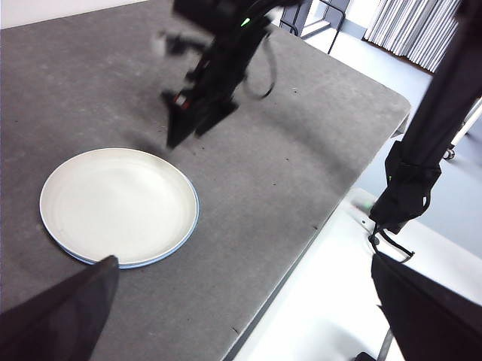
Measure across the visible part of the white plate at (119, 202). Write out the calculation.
Real span ≈ 21.4 cm
Opposite edges: (41, 196), (196, 218)
Span in pixels = √((196 − 41)² + (218 − 196)²) = 157 px
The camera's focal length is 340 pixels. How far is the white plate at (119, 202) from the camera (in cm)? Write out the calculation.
Distance = focal length × real span / span in pixels = 340 × 21.4 / 157 = 46.3 cm
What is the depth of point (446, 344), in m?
0.082
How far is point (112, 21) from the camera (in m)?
0.878
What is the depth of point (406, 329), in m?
0.099
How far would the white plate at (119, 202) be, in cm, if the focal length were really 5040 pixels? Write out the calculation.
Distance = focal length × real span / span in pixels = 5040 × 21.4 / 157 = 687.0 cm
